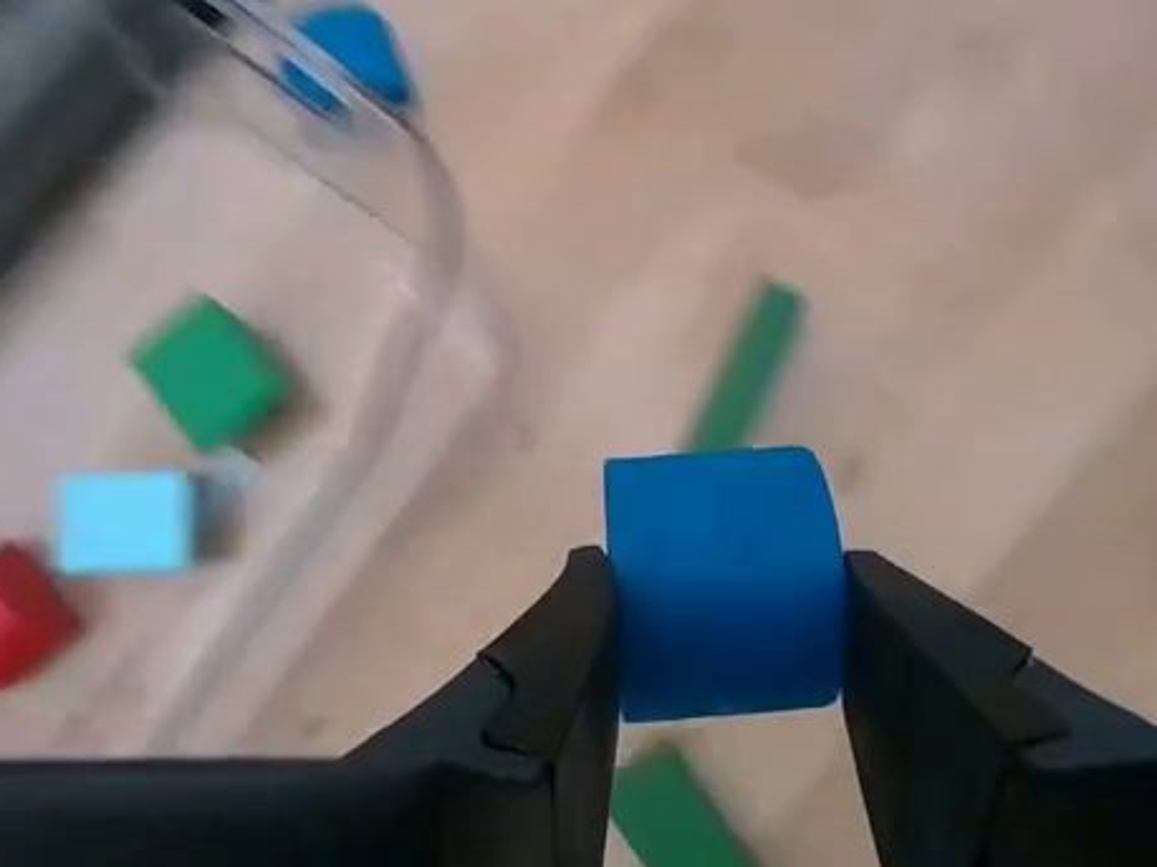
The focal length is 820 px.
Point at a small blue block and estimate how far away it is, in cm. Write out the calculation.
Position in the image: (130, 532)
Opposite edges: (60, 524), (196, 520)
Size in the image = sqrt((196 - 60)**2 + (524 - 520)**2) = 136 px
Real size ~ 3.8 cm
Distance = focal length * real size / size in the image = 820 * 3.8 / 136 = 22.9 cm
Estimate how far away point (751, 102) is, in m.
0.259
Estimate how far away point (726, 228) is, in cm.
25.7
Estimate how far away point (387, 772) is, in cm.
3.6
